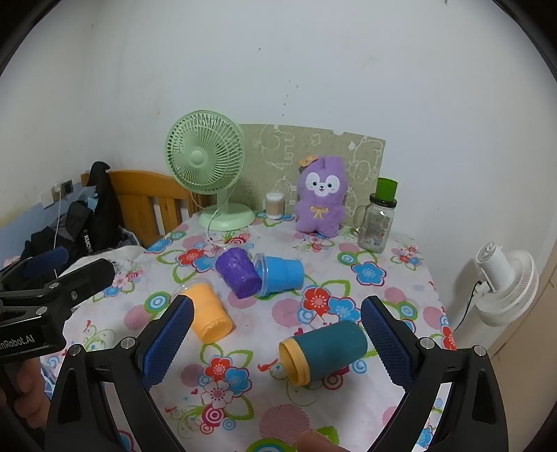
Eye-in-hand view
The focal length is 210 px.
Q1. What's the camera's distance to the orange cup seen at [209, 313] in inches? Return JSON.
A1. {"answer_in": 10.6}

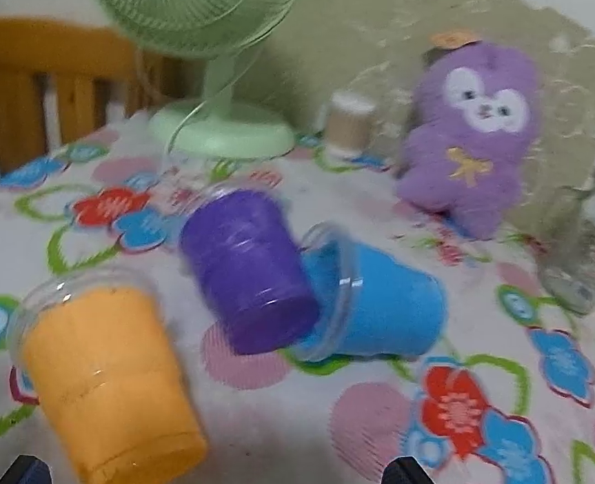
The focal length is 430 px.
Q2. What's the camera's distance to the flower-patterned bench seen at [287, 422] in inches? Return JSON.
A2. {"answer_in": 7.9}

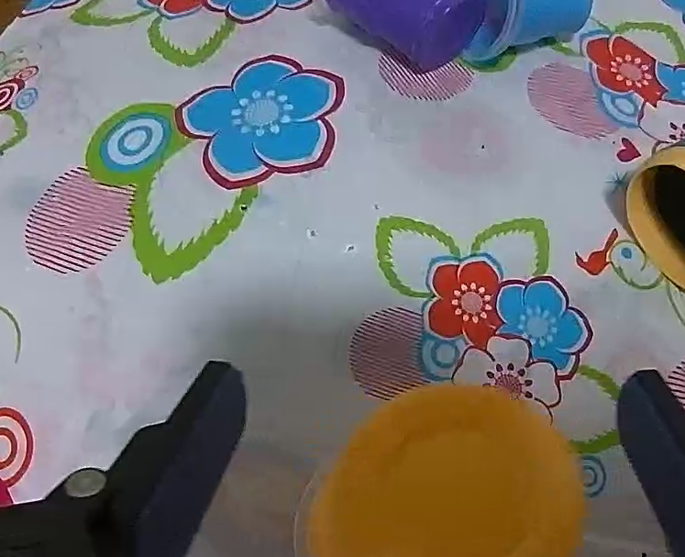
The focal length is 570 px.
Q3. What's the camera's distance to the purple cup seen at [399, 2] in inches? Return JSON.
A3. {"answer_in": 10.3}

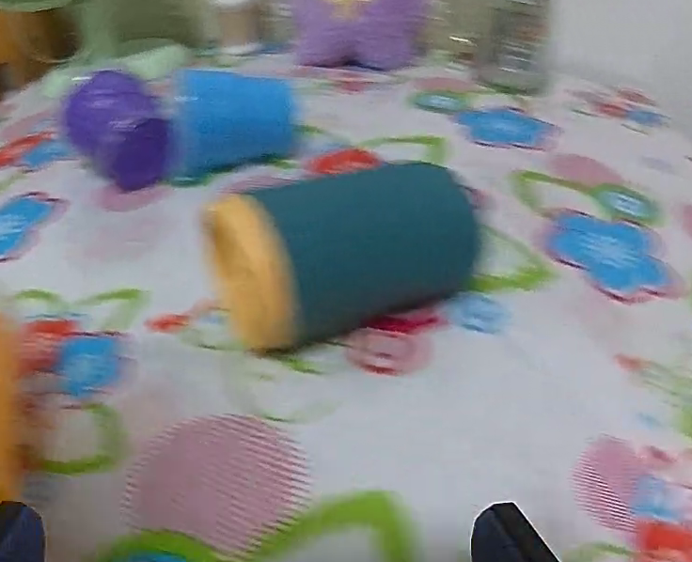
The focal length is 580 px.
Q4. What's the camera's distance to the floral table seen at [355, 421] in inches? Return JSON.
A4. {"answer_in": 8.0}

